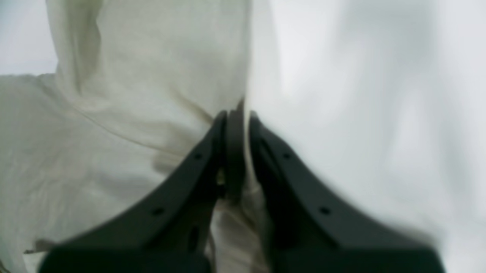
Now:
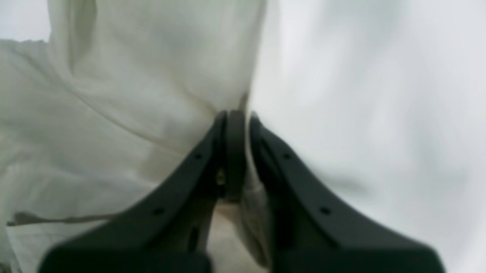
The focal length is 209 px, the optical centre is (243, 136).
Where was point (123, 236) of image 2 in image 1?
on the gripper
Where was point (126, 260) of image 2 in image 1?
on the gripper
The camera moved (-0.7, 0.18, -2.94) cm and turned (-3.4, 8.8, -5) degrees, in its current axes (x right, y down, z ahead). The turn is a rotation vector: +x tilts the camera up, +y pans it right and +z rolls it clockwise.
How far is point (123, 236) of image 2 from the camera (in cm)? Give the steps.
Match in image 1: it moves with the camera, so can't triangulate
Estimated depth ≈ 4.9 cm
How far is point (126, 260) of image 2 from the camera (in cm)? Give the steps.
Match in image 1: it moves with the camera, so can't triangulate
Estimated depth ≈ 3.9 cm
